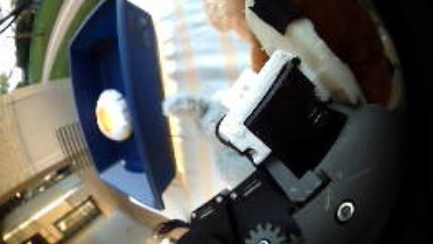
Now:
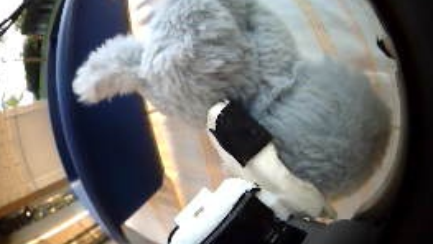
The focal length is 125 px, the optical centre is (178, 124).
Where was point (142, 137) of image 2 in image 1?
[168, 151]
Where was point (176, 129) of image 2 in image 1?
[188, 148]
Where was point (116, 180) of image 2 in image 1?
[159, 176]
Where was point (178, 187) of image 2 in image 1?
[184, 176]
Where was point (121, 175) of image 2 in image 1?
[160, 173]
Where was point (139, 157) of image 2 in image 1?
[167, 162]
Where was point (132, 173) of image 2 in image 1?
[164, 171]
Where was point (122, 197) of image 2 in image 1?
[161, 184]
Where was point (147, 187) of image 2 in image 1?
[169, 177]
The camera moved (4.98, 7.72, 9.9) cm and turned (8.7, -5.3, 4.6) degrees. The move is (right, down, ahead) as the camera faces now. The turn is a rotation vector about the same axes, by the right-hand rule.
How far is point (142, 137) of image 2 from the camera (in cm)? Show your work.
Match in image 1: (168, 151)
Lens distortion: small
Corrected for the turn = (168, 151) rotated by (-8.7, 5.3, -4.6) degrees = (182, 172)
Disparity in x = 182 - 142 = 40 px
Pixels from centre = 182 - 178 = 4 px
Depth = (focal length · move right - pixels from centre · move ahead) / disparity = (125 · 4.98 - 4 · 9.9) / 40 = (622.5 - 39.6) / 40 = 582.9 / 40 = 14.6 cm
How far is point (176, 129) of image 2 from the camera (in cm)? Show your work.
Match in image 1: (188, 148)
Lens distortion: small
Corrected for the turn = (188, 148) rotated by (-8.7, 5.3, -4.6) degrees = (203, 167)
Disparity in y = 167 - 129 = 38 px
Pixels from centre = 167 - 124 = 43 px
Depth = (focal length · move down - pixels from centre · move ahead) / disparity = (125 · 7.72 - 43 · 9.9) / 38 = (965 - 425.7) / 38 = 539.3 / 38 = 14.2 cm
